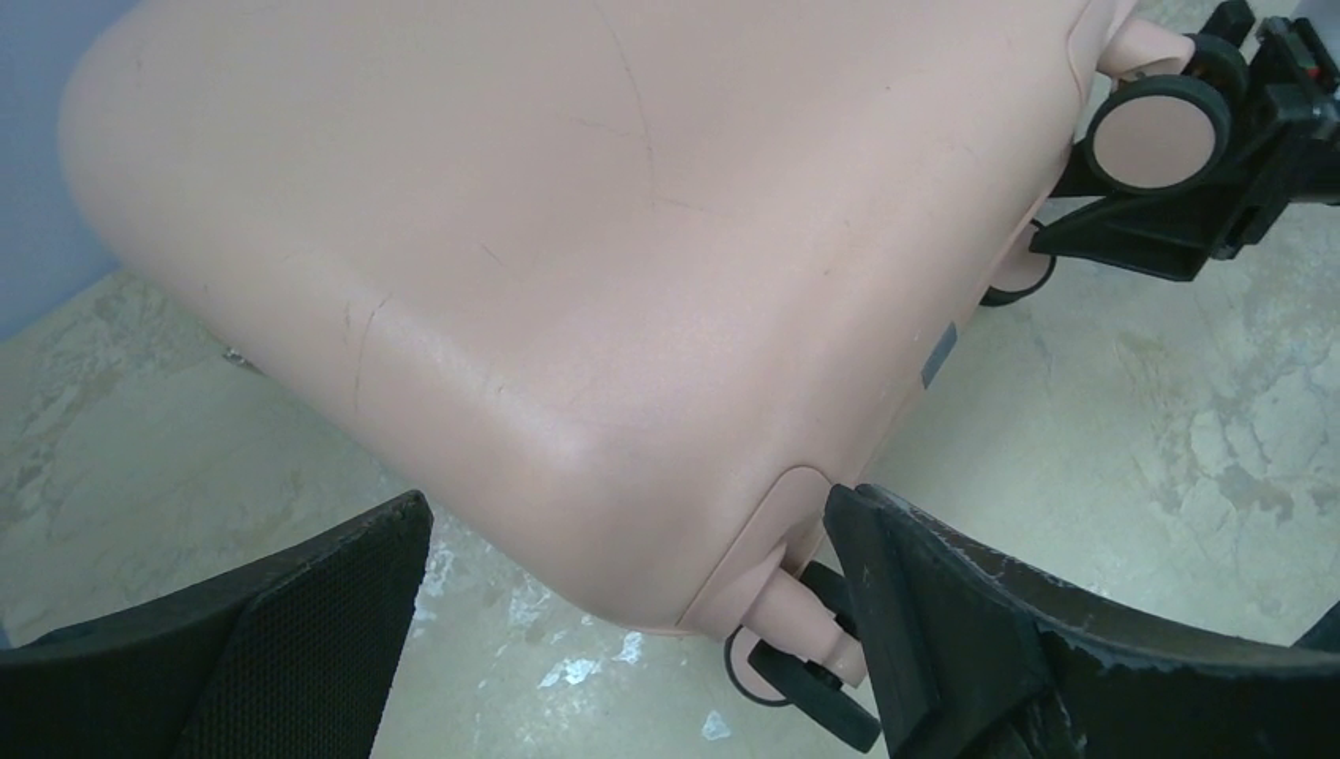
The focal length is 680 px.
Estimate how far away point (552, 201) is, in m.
0.262
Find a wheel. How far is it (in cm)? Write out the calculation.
Pixel: (1155, 143)
Endpoints: (1155, 76), (1155, 193)
Apparent size = 193 − 76 = 117 px
Physical size ≈ 5.2 cm
Distance from the camera = focal length × physical size ÷ apparent size = 680 × 5.2 ÷ 117 = 30.2 cm
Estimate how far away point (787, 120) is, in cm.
26.6
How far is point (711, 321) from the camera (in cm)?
24.2
